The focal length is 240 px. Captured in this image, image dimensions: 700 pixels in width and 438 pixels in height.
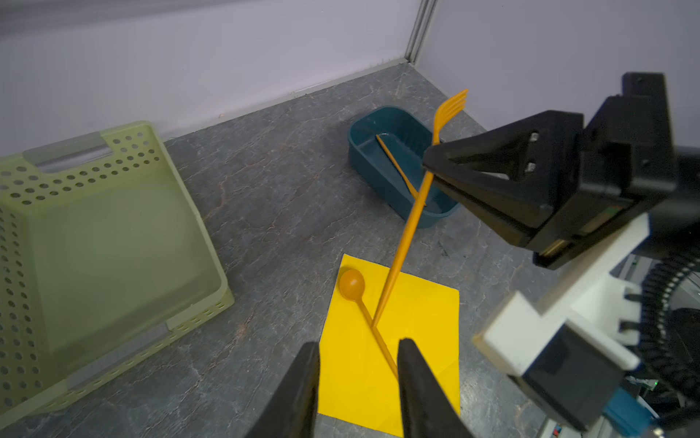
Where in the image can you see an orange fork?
(409, 223)

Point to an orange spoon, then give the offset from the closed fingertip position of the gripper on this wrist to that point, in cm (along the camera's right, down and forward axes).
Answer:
(352, 284), offset (-0.2, 4.5, 27.6)

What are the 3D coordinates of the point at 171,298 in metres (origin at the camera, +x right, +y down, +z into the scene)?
(-0.250, 0.104, 0.335)

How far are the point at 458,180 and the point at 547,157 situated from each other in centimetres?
4.6

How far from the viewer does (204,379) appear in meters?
0.30

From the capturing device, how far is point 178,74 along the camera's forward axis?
434 millimetres

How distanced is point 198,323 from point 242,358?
71 millimetres

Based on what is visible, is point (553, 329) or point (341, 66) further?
point (341, 66)

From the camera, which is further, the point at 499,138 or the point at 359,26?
the point at 359,26

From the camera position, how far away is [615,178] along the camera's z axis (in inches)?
4.14

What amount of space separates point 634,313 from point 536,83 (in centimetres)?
63.8

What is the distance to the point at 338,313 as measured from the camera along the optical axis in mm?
364

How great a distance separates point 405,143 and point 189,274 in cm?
46.5

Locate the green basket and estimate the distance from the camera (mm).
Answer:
(94, 226), 362 mm

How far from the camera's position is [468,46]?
2.150ft

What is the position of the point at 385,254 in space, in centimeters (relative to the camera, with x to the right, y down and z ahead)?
(5.4, 6.2, 42.5)

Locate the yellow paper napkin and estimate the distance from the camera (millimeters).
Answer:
(416,323), 377 millimeters

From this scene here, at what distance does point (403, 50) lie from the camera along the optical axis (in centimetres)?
76.9

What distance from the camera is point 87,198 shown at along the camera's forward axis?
1.243 feet

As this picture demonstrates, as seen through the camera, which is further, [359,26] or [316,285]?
[359,26]

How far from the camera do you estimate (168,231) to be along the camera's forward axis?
1.234 ft
